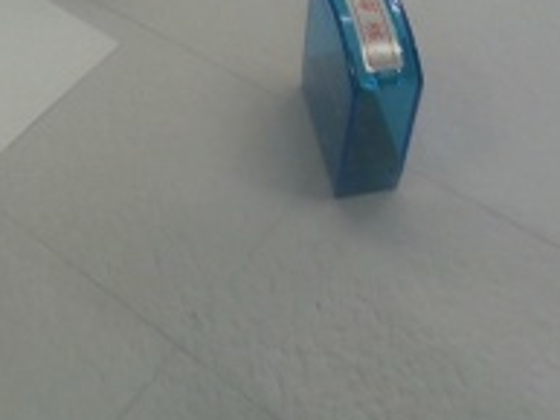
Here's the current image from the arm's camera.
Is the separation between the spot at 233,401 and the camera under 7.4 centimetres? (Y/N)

N

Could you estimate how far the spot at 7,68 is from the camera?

23.6 centimetres

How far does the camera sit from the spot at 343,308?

19.1 centimetres

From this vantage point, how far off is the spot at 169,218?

20.5 centimetres

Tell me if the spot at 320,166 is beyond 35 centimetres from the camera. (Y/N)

N

